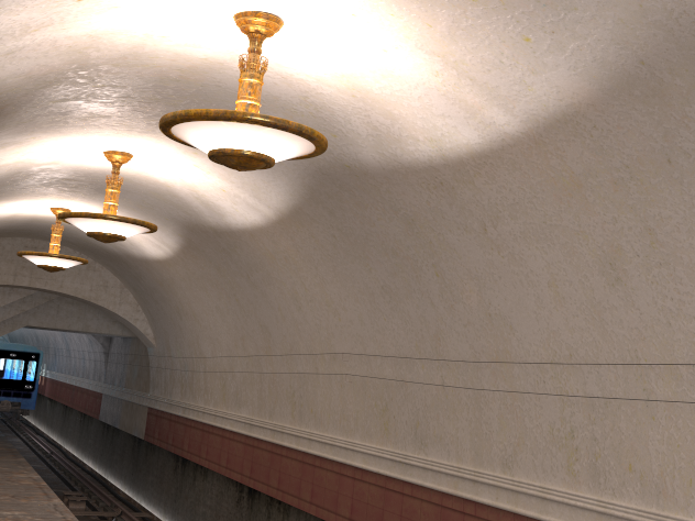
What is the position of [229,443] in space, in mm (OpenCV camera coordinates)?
(-1782, 2769, 15114)

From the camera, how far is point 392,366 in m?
9.88

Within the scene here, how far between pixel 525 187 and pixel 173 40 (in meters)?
2.54

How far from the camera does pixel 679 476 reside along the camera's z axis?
20.0 feet

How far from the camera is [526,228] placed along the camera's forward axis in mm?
6868

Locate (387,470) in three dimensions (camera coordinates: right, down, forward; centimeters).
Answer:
(41, 212, 995)

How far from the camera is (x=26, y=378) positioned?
125ft

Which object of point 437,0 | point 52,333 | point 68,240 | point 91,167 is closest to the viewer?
point 437,0

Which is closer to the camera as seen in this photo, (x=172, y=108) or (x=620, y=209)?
(x=620, y=209)

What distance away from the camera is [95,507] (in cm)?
2003

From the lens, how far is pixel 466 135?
657cm

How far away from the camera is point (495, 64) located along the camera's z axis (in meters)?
5.61

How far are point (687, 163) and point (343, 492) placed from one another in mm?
6771

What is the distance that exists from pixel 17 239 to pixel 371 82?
1412cm

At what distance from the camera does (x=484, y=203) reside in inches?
280

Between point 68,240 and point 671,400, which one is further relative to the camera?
point 68,240

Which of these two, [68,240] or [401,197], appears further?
[68,240]

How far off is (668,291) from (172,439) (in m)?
13.9

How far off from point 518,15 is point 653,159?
114cm

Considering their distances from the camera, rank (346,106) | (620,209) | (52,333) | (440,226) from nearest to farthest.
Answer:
(620,209), (346,106), (440,226), (52,333)

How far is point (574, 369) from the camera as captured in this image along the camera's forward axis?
7029mm

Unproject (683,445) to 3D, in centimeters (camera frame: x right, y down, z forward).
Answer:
(210, 116, 605)

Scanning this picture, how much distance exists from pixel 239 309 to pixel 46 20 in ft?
28.8
